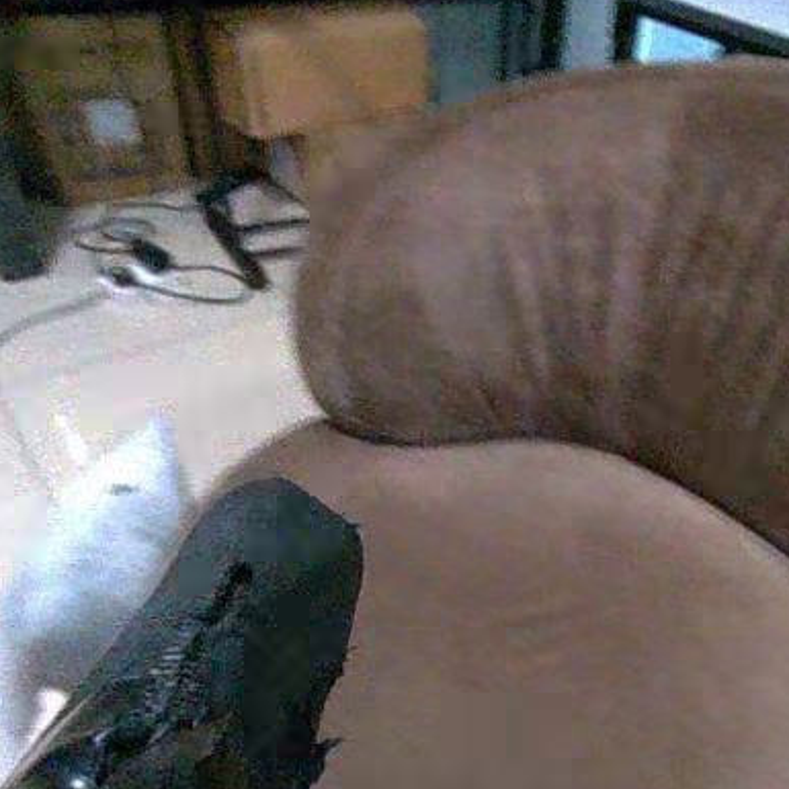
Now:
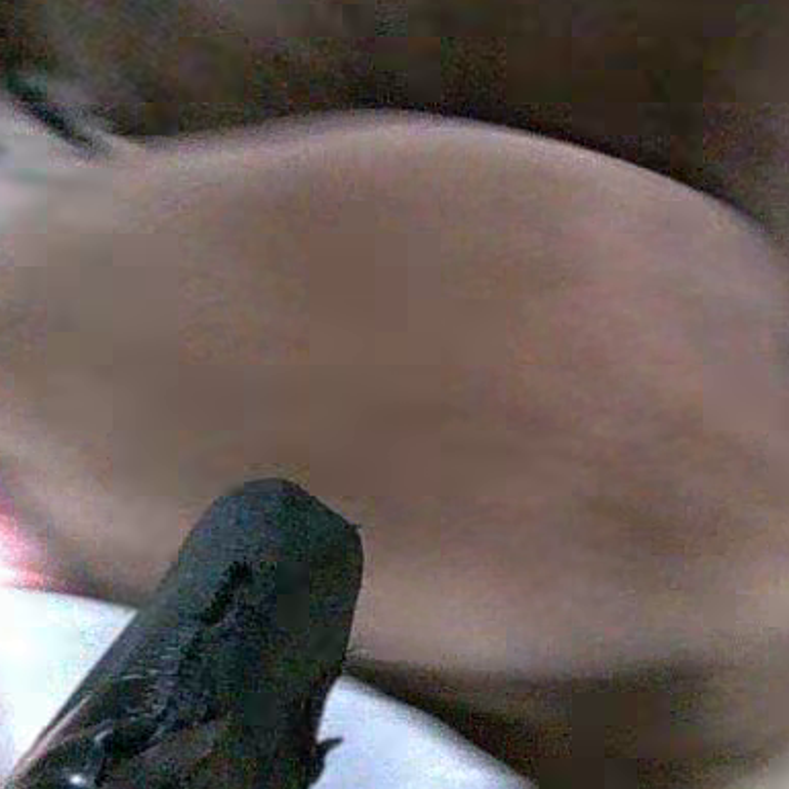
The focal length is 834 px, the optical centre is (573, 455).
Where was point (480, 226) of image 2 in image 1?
[662, 665]
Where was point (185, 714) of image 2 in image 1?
on the gripper
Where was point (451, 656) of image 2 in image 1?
out of view
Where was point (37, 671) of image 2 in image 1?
out of view
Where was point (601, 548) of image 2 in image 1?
out of view
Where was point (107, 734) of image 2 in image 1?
on the gripper
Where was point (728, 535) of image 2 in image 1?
out of view
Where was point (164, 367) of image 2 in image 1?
out of view
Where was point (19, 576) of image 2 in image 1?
out of view
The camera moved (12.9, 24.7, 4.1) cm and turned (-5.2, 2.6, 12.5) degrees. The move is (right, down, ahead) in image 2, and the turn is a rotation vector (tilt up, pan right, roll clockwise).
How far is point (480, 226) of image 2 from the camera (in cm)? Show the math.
Match in image 1: (662, 665)
Lens distortion: small
With the camera's turn undone = (662, 665) rotated by (5.2, -2.6, -12.5) degrees = (657, 566)
Parallax in y = 566 - 226 = 340 px
Pixels from centre = 566 - 455 = 111 px
Depth = (focal length * move down - pixels from centre * move ahead) / parallax = (834 * 24.7 - 111 * 4.1) / 340 = (20599.8 - 455.1) / 340 = 20144.7 / 340 = 59.2 cm
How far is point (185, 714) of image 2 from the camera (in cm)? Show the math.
Match in image 1: it moves with the camera, so can't triangulate
Depth by eye ≈ 6.3 cm
